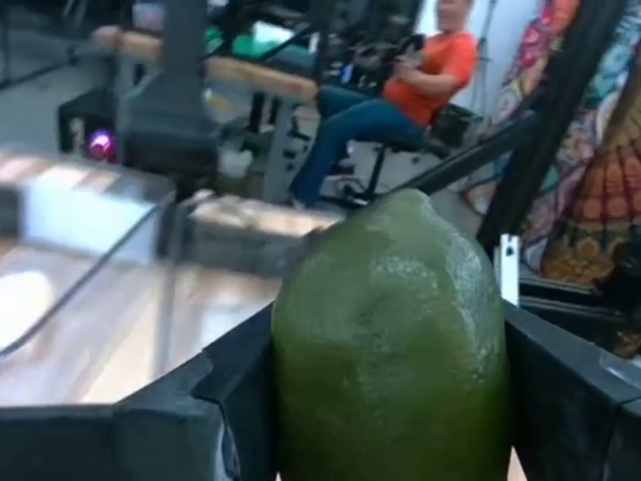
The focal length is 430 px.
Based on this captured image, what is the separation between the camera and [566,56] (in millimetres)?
378

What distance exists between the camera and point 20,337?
1.025ft

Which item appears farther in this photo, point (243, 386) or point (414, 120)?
point (414, 120)

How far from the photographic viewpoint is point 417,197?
0.094 metres

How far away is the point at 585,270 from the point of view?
7.324ft

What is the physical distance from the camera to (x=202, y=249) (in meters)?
0.461

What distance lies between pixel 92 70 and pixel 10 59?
1.814ft

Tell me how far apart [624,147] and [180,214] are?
2414mm

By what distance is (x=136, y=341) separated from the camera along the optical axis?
0.362 m

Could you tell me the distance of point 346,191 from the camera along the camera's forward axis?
8.660 ft

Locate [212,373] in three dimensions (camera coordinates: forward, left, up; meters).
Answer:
(0.068, 0.017, -0.021)

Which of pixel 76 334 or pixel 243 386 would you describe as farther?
pixel 76 334

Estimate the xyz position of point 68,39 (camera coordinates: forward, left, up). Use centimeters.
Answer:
(367.4, 204.9, 164.5)

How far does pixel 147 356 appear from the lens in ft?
1.155

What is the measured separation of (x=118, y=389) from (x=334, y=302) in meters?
0.299

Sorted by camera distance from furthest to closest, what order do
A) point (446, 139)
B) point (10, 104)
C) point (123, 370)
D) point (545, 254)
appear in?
point (446, 139) > point (10, 104) > point (545, 254) > point (123, 370)

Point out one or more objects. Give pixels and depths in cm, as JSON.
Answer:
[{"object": "green lemon-shaped fruit", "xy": [385, 349], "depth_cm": 7.4}]
